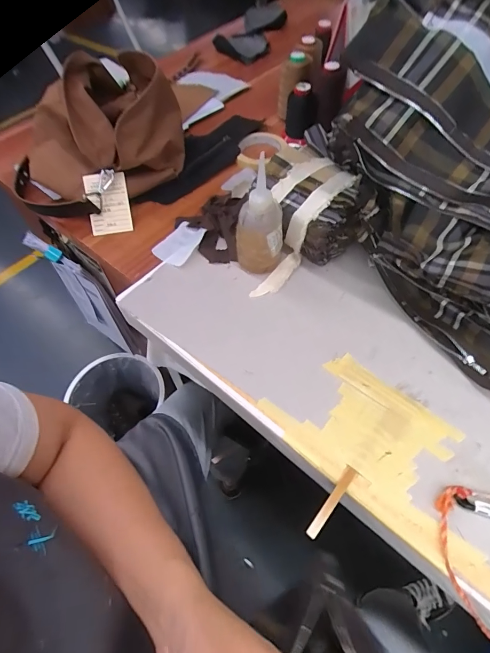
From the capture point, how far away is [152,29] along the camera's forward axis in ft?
6.677

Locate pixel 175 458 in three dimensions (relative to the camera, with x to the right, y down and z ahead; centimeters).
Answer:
(-11.3, 21.6, 58.9)

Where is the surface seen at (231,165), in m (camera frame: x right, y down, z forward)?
(-0.025, -0.304, 0.680)

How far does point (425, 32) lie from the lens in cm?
38.7

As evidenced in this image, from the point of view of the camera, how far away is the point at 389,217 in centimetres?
43.6

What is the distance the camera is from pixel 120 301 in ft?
1.683

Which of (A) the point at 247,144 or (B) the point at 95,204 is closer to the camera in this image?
(B) the point at 95,204

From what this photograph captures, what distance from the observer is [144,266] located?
54.8 cm

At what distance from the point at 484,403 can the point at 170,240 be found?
1.580 ft

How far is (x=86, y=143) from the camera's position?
0.570 metres

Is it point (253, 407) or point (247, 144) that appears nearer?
point (253, 407)

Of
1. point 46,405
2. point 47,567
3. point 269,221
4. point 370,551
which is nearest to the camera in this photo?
point 47,567

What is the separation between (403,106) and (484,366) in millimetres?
308

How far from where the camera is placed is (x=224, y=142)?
71.2 cm

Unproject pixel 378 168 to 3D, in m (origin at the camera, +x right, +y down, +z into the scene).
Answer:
(0.161, -0.190, 0.436)

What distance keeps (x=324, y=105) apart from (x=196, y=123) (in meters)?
0.264

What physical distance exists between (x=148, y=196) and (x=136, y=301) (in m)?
0.221

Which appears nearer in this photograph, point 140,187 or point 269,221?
point 269,221

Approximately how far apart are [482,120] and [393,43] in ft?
0.428

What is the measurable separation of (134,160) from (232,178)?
0.180 meters

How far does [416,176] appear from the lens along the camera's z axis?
16.35 inches

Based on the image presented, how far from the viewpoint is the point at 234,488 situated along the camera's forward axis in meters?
0.984

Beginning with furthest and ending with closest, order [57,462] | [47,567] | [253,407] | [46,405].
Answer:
[253,407] > [46,405] > [57,462] > [47,567]
